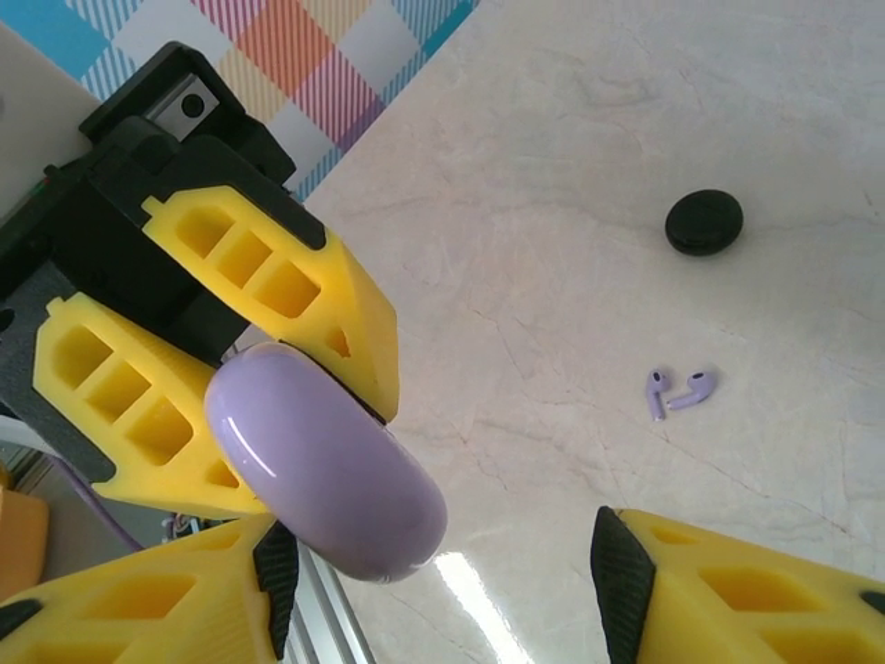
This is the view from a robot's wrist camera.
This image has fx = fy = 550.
<question>How far must the jaws travel forward to reach the level of the round black disc? Use a full sentence.</question>
<answer>The forward offset of the round black disc from the gripper's fingertips along the gripper's axis is 296 millimetres.</answer>
<question>What's the left-right separation from the fingertips to the lavender earbud at (701, 383)? Use a full sentence.</question>
<answer>With respect to the gripper tips, the lateral displacement of the lavender earbud at (701, 383) is 161 millimetres to the right.</answer>
<question>Please estimate how far the lavender earbud at (701, 383) lies ahead of the gripper tips along its pointing axis. Use a full sentence.</question>
<answer>Measured along the approach axis, the fingertips are short of the lavender earbud at (701, 383) by 218 millimetres.</answer>
<question>Left of the end effector or right of it, where's the round black disc? Use a full sentence.</question>
<answer>To reach the round black disc, the hand has to go right.</answer>
